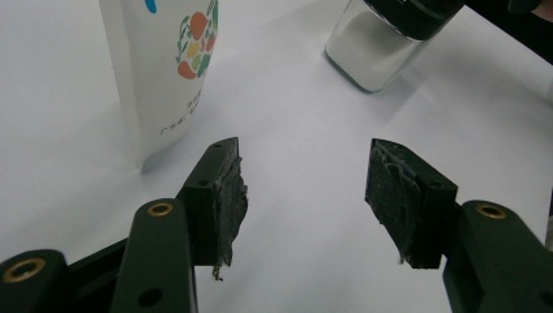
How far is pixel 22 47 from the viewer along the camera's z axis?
185 millimetres

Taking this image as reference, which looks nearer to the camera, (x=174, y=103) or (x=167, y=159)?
(x=174, y=103)

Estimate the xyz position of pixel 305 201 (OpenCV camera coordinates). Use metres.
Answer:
(0.020, 0.030, 0.186)

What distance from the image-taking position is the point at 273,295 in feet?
0.491

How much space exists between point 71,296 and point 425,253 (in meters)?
0.087

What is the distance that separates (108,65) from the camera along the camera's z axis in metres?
0.198

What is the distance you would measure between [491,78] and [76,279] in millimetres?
464

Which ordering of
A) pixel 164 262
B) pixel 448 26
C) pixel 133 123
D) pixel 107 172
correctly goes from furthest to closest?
pixel 448 26, pixel 107 172, pixel 133 123, pixel 164 262

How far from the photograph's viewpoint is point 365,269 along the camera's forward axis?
173 millimetres

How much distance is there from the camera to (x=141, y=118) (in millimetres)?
136

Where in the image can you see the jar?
(371, 55)

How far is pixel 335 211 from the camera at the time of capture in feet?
0.619

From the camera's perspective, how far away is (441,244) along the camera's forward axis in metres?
0.076

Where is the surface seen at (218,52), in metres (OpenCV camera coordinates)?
(-0.048, -0.087, 0.238)

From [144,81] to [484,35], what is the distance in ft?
1.688

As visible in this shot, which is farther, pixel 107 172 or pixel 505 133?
pixel 505 133

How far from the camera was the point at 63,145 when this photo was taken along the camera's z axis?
0.159 metres

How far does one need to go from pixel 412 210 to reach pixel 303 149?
13.4 centimetres
